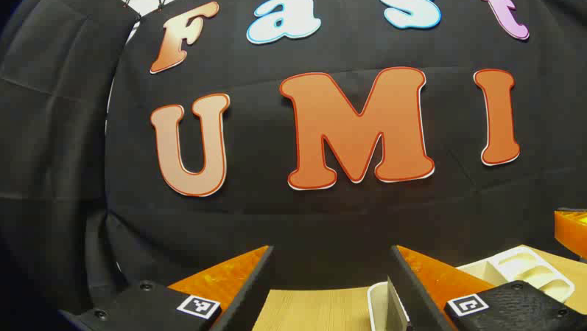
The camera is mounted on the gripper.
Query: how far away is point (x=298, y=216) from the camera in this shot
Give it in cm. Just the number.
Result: 61.1
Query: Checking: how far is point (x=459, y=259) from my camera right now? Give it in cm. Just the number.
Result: 55.0
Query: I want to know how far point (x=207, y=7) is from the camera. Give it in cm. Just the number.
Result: 65.7
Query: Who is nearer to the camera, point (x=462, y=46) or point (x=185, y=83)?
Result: point (x=462, y=46)
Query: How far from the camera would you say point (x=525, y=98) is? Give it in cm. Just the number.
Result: 41.6
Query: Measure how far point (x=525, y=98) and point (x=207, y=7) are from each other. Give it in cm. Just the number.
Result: 115.8
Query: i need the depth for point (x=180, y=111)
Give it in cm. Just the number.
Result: 67.5
